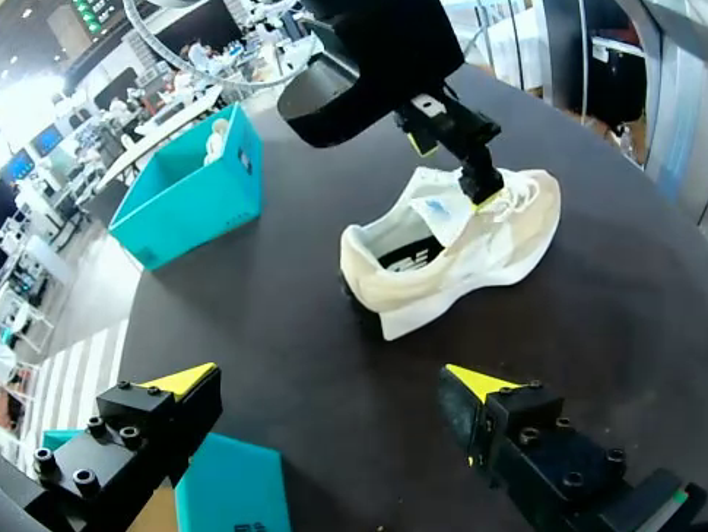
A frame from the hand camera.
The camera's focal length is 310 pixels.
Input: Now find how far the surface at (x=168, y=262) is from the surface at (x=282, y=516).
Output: It's about 53.4 cm.
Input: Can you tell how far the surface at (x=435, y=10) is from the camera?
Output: 11.6 cm or so.
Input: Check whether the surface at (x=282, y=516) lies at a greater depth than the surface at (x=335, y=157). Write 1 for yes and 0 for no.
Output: 0
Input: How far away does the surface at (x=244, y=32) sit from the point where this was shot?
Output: Somewhere near 437.2 cm.
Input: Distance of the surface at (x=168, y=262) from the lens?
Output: Its depth is about 56.4 cm.
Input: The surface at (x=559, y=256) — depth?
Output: Roughly 31.1 cm.
